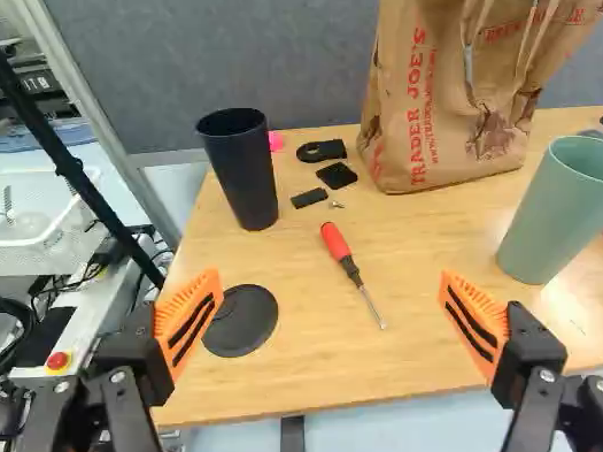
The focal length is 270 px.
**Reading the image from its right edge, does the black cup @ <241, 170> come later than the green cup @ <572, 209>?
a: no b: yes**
b

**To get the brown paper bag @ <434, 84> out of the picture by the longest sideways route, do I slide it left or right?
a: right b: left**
b

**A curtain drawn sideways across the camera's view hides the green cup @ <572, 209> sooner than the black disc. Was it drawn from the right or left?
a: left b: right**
b

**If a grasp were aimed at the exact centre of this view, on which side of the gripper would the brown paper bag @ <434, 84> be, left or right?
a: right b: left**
a

